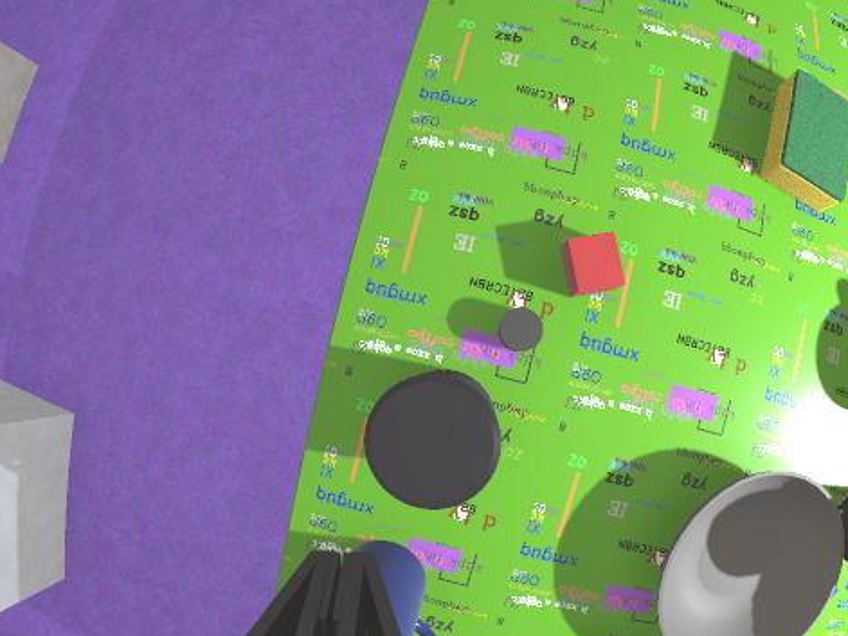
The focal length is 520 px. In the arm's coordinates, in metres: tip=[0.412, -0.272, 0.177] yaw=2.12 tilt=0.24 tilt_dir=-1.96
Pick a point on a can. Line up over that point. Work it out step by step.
Can: at (433, 440)
Spot straight below the gripper: (434, 432)
Error right in the image ≈ 0.000 m
Error up in the image ≈ -0.004 m
Image right, in the arm's axes = (cos(yaw), sin(yaw)) = (cos(2.12), sin(2.12)) = (-0.522, 0.853)
Image up, in the arm's axes = (-sin(yaw), cos(yaw)) = (-0.853, -0.522)
Move = error right × image right + error up × image up = 0.000 × (-0.522, 0.853) + (-0.004) × (-0.853, -0.522) = (0.003, 0.002) m
New position = tip + move = (0.412, -0.272) + (0.003, 0.002) = (0.415, -0.270) m
Distance to move = √(0.003² + 0.002²) = 0.004 m
Lined up before the move (within 0.02 m)? 0.004 < 0.02, so yes
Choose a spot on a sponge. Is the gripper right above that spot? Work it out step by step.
Sponge: at (811, 141)
Spot straight below the gripper: (434, 432)
Error right in the image ≈ 0.290 m
Error up in the image ≈ 0.220 m
Image right, in the arm's axes = (cos(yaw), sin(yaw)) = (cos(2.12), sin(2.12)) = (-0.522, 0.853)
Image up, in the arm's axes = (-sin(yaw), cos(yaw)) = (-0.853, -0.522)
Move = error right × image right + error up × image up = 0.290 × (-0.522, 0.853) + 0.220 × (-0.853, -0.522) = (-0.339, 0.133) m
New position = tip + move = (0.412, -0.272) + (-0.339, 0.133) = (0.073, -0.139) m
Distance to move = √((-0.339)² + 0.133²) = 0.364 m
Lined up (within 0.02 m)? 0.364 ≥ 0.02, so no
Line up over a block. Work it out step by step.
Block: at (593, 263)
Spot straight below the gripper: (434, 432)
Error right in the image ≈ 0.099 m
Error up in the image ≈ 0.106 m
Image right, in the arm's axes = (cos(yaw), sin(yaw)) = (cos(2.12), sin(2.12)) = (-0.522, 0.853)
Image up, in the arm's axes = (-sin(yaw), cos(yaw)) = (-0.853, -0.522)
Move = error right × image right + error up × image up = 0.099 × (-0.522, 0.853) + 0.106 × (-0.853, -0.522) = (-0.142, 0.029) m
New position = tip + move = (0.412, -0.272) + (-0.142, 0.029) = (0.270, -0.243) m
Distance to move = √((-0.142)² + 0.029²) = 0.145 m
Lined up before the move (within 0.02 m)? 0.145 ≥ 0.02, so no
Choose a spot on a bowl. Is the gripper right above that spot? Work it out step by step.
Bowl: at (749, 572)
Spot straight below the gripper: (434, 432)
Error right in the image ≈ 0.260 m
Error up in the image ≈ -0.131 m
Image right, in the arm's axes = (cos(yaw), sin(yaw)) = (cos(2.12), sin(2.12)) = (-0.522, 0.853)
Image up, in the arm's axes = (-sin(yaw), cos(yaw)) = (-0.853, -0.522)
Move = error right × image right + error up × image up = 0.260 × (-0.522, 0.853) + (-0.131) × (-0.853, -0.522) = (-0.024, 0.290) m
New position = tip + move = (0.412, -0.272) + (-0.024, 0.290) = (0.388, 0.018) m
Distance to move = √((-0.024)² + 0.290²) = 0.291 m
Lined up (within 0.02 m)? 0.291 ≥ 0.02, so no
